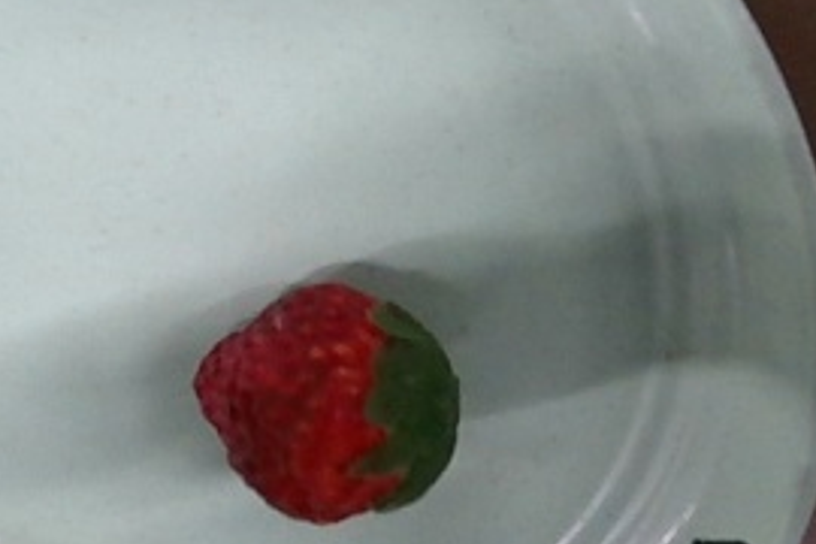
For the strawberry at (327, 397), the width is 0.032 m.
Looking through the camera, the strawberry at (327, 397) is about 0.152 m away.
